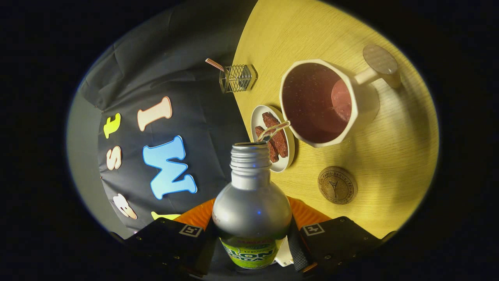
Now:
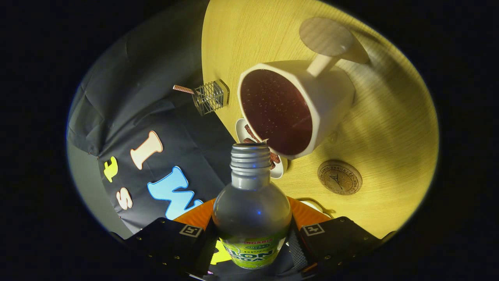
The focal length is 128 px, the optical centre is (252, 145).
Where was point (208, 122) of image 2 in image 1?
[224, 102]
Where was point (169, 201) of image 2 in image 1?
[159, 169]
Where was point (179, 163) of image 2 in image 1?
[183, 133]
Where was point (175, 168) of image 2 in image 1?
[177, 137]
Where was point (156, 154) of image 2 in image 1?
[163, 119]
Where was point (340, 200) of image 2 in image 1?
[329, 208]
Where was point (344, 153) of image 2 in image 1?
[350, 163]
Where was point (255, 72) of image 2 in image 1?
[309, 64]
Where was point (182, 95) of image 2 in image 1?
[206, 71]
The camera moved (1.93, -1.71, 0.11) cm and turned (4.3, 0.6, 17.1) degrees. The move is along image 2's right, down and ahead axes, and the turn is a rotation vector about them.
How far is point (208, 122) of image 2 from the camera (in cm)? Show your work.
Same point in image 1: (224, 102)
Lens distortion: too large to triangulate
Estimated depth: about 67.0 cm
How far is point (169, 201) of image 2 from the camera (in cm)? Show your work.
Same point in image 1: (159, 169)
Lens distortion: too large to triangulate
Estimated depth: about 50.1 cm
